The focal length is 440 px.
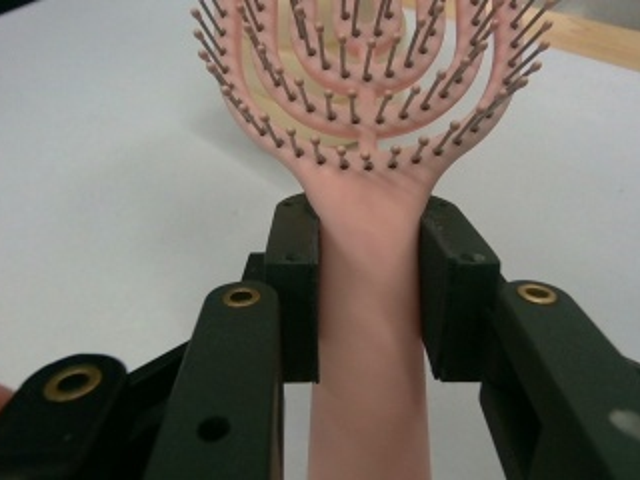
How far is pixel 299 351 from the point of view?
0.250 ft

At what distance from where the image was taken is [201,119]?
0.299 metres

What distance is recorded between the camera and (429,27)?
8.4 cm

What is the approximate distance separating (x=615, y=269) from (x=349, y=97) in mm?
172

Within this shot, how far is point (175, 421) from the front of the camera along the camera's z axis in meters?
0.050

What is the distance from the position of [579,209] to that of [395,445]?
0.189m

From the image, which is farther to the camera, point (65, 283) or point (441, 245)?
point (65, 283)

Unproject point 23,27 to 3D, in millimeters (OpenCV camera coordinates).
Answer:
(-289, -208, 428)

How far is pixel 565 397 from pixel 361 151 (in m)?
0.055

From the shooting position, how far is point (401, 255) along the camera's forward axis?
8.8cm

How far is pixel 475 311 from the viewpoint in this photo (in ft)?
0.251

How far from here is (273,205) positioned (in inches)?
9.45

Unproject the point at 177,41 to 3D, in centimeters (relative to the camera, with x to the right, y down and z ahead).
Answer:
(-12.3, -17.2, 37.8)

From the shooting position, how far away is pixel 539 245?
20.6 cm

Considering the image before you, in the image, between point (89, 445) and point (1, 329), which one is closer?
point (89, 445)

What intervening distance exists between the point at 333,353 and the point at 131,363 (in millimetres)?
139

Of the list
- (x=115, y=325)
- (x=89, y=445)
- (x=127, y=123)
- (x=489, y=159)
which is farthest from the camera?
(x=127, y=123)

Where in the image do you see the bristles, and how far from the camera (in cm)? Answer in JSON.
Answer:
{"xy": [363, 75], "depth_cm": 8.6}
